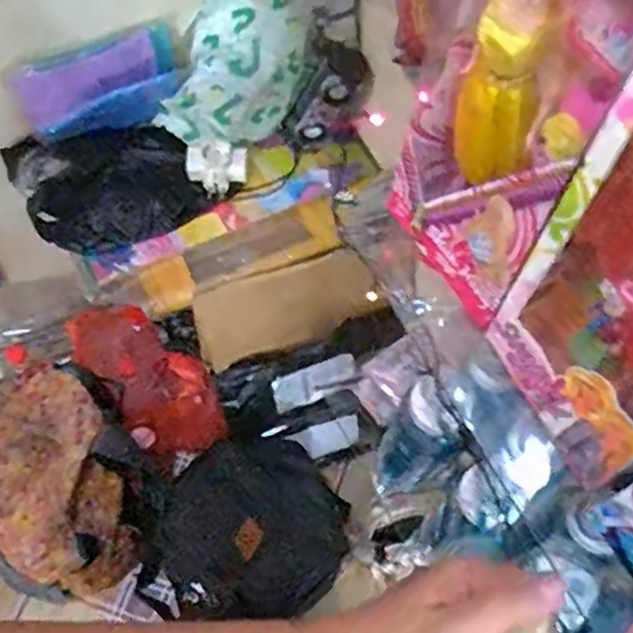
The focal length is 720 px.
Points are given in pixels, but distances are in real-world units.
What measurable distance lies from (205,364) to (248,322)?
0.369ft

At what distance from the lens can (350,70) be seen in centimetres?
106.0

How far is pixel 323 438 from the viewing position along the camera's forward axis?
1.366 metres

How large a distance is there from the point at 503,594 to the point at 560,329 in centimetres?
24.6

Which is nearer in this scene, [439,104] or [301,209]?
[439,104]

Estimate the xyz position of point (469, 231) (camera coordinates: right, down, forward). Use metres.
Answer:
(0.112, -0.062, 0.527)

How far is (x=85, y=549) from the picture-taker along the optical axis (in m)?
1.223

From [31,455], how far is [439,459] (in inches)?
29.74

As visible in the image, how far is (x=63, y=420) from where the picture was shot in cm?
118.2

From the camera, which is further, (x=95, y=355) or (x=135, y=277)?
(x=95, y=355)

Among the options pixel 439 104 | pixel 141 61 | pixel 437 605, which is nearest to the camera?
pixel 437 605

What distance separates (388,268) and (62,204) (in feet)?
1.653

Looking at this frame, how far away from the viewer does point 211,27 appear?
1.061 m

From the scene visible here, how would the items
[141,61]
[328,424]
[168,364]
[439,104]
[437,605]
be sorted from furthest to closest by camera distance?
[328,424] → [168,364] → [141,61] → [439,104] → [437,605]

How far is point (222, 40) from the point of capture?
1070 mm

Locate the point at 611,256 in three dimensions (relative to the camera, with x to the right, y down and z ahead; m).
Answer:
(0.175, -0.035, 0.426)

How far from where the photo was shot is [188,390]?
1.204 metres

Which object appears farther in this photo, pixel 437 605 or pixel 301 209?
pixel 301 209

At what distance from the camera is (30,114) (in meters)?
1.087

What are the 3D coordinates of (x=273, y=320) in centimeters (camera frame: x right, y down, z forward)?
(-6.9, 0.7, 114.0)

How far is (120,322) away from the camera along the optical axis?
4.313 feet

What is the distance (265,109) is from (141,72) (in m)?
0.193

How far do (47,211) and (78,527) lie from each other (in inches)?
20.21
